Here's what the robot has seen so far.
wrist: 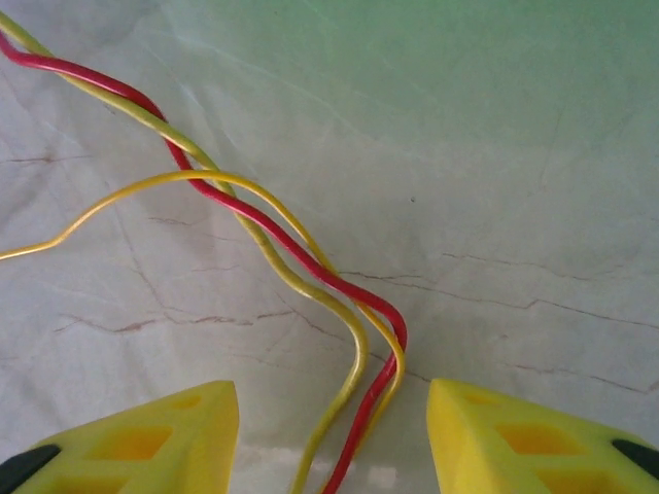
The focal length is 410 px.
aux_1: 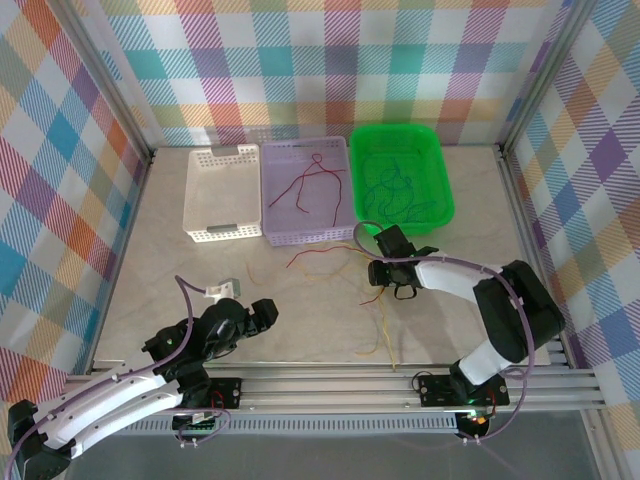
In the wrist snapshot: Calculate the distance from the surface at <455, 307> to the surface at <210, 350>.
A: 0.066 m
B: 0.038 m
A
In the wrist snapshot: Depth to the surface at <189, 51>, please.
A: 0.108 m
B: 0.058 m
A
